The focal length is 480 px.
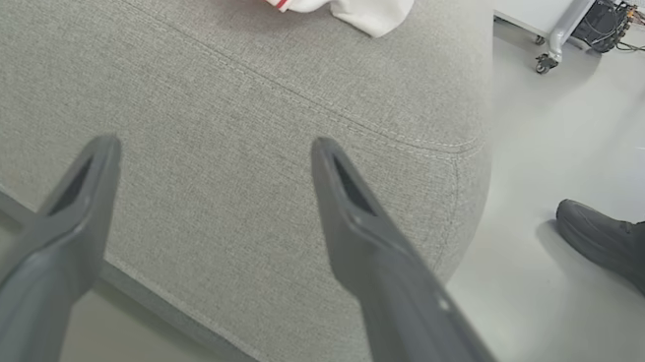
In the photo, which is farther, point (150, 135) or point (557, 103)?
point (557, 103)

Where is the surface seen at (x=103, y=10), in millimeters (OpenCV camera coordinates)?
(-150, -120, 305)

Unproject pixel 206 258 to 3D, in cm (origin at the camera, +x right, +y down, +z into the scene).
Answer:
(-8.7, 5.9, 36.4)

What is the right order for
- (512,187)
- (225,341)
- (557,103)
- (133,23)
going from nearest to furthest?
1. (133,23)
2. (225,341)
3. (512,187)
4. (557,103)

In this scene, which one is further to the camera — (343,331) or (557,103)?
(557,103)

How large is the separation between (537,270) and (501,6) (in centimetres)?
107.4

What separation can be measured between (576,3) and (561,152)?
2.148 feet

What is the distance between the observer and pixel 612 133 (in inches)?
56.96

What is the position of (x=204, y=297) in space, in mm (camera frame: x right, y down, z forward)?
(-94, 95, 388)

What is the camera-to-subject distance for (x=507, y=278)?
82.5cm

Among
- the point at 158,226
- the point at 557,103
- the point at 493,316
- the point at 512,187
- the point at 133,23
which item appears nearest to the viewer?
the point at 133,23

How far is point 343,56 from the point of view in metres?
0.344

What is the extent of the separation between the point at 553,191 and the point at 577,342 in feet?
1.242

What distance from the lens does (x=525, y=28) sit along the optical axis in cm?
169.1

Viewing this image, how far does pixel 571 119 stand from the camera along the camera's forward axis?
4.625 ft

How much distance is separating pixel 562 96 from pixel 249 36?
1.398m

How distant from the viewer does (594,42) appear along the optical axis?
1.928 meters

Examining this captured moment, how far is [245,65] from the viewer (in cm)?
31.5

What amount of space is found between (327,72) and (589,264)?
2.578 feet

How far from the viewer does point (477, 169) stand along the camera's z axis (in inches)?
14.41

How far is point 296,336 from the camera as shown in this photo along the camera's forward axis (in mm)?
388

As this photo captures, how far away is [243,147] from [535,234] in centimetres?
75.8

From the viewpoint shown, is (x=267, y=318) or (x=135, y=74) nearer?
(x=135, y=74)
